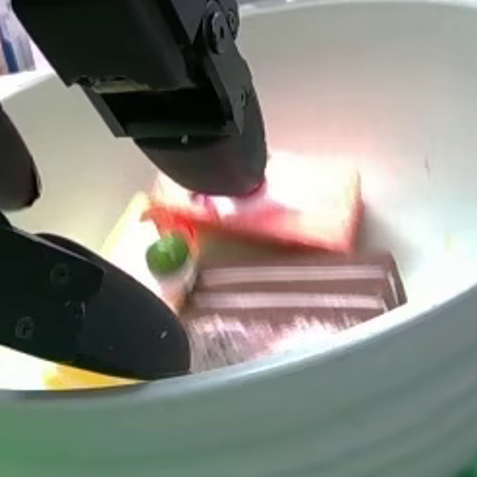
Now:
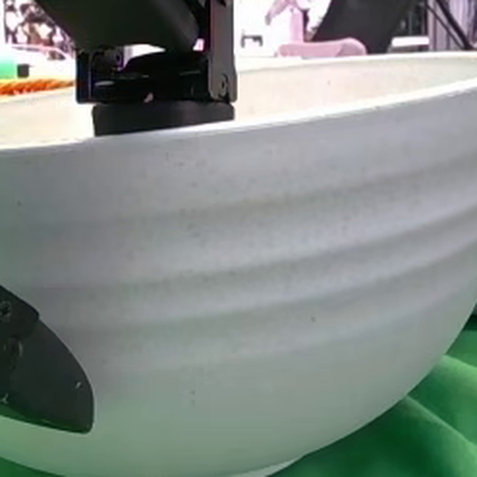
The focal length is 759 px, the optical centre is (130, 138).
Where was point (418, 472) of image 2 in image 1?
hidden
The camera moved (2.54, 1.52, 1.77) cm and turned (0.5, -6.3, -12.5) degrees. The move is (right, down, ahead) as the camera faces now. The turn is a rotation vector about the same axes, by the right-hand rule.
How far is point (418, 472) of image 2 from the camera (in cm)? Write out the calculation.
Same point in image 1: hidden, so can't triangulate
Depth ≈ 18.7 cm
